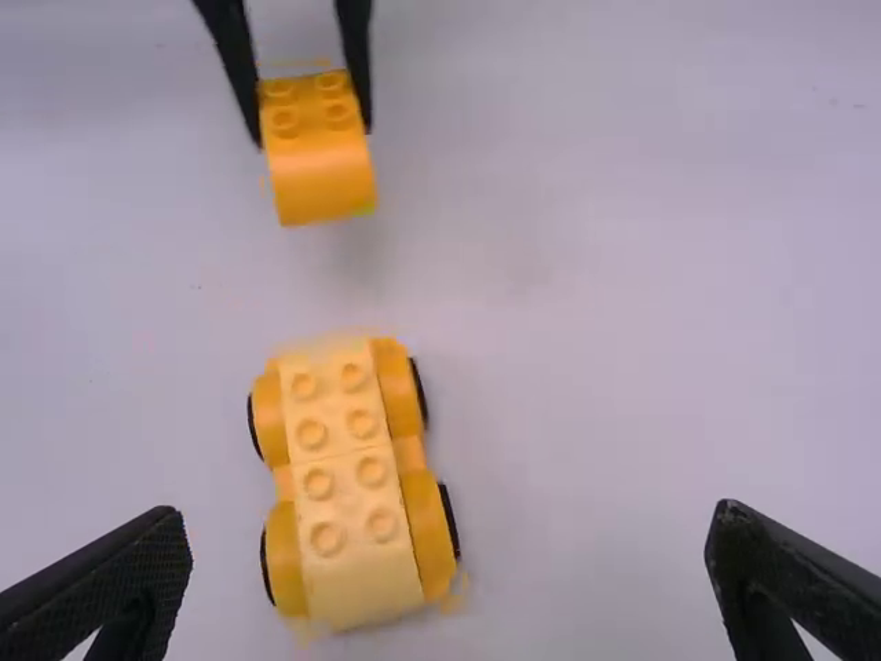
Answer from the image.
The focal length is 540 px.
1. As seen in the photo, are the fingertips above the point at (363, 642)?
Yes.
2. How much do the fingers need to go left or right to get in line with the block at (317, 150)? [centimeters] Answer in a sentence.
Lining my fingers up with the block at (317, 150) takes a sideways move of 4.0 cm to the left.
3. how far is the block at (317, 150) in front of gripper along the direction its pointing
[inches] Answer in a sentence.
Along the tool axis, the block at (317, 150) sits beyond the tool tip by 4.2 in.
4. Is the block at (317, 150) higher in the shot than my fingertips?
Yes.
